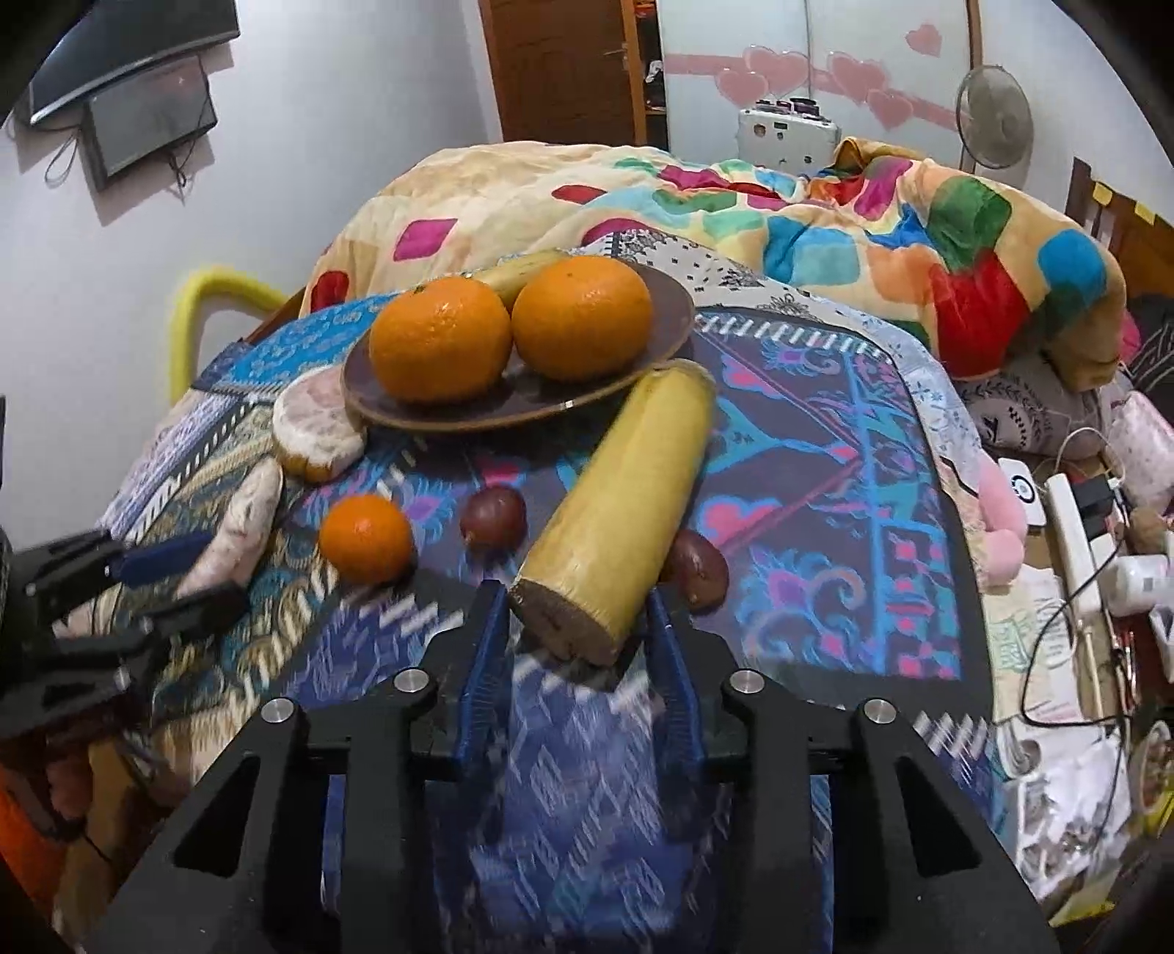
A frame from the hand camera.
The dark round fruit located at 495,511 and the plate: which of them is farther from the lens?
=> The plate
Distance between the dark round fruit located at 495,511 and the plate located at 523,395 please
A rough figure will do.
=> 3 inches
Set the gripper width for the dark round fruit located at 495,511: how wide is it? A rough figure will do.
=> 1 inch
